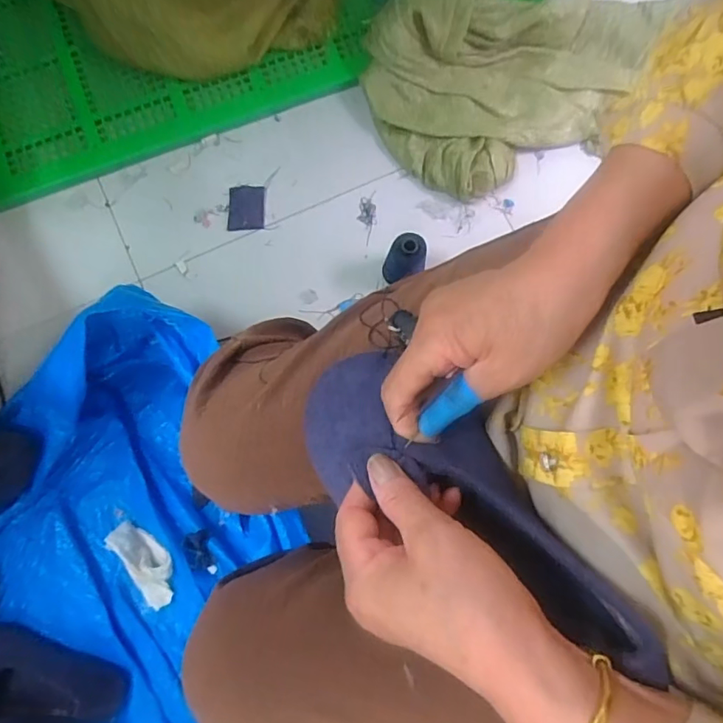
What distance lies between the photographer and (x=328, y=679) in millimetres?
295

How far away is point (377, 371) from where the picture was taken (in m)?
0.31

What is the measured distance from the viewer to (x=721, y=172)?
25.0cm

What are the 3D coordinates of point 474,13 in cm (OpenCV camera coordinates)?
(19.0, -58.4, 84.7)

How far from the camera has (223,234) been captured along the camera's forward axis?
2.850ft

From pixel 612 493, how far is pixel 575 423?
0.04 metres

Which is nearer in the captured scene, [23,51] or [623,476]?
[623,476]

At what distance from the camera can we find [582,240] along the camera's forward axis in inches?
9.84

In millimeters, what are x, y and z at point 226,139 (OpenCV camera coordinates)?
(-239, -393, 895)

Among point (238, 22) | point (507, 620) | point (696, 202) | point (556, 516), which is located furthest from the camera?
point (238, 22)

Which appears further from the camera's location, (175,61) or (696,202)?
(175,61)

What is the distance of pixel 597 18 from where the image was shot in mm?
897

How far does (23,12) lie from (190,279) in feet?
1.92

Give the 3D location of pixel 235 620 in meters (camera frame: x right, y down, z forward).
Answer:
(-0.078, 0.160, 0.312)

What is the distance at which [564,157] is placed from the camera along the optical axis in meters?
0.89

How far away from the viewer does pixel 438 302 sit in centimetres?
27.1

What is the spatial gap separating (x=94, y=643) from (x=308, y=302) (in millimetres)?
601

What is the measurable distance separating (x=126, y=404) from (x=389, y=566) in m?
0.68

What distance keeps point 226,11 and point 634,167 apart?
83.5 centimetres

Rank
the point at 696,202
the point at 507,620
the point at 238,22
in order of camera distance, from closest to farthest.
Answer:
the point at 507,620, the point at 696,202, the point at 238,22

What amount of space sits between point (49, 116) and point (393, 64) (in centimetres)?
60.6

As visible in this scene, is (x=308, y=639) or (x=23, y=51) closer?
(x=308, y=639)

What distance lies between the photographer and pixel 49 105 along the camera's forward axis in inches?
34.85
